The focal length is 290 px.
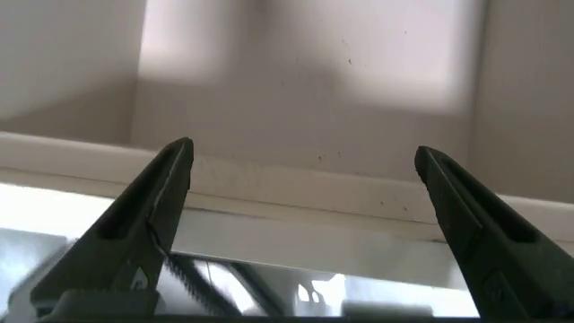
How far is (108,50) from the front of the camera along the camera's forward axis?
251 mm

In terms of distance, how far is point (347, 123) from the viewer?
0.269 meters

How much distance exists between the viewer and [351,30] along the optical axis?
0.936 ft

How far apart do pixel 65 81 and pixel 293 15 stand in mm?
203

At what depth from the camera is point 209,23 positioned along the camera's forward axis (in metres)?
0.289

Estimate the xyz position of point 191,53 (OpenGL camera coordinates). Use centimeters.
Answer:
(-9.1, 10.6, -28.7)

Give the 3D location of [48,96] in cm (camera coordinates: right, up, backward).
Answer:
(-16.3, 4.5, -20.3)

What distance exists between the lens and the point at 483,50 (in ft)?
0.908

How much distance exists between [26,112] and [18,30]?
49 mm

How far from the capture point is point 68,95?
217mm

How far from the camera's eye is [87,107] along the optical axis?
23.3 cm

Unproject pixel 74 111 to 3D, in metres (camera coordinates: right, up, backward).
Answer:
(-0.159, 0.038, -0.221)

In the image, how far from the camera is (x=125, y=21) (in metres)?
0.267

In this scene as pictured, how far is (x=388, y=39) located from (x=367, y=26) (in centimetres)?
2.5

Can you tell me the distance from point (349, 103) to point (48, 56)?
237 millimetres

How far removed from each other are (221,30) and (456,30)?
0.227 meters

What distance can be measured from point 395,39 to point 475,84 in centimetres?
8.7

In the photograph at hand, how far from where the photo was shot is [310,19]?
0.287 metres
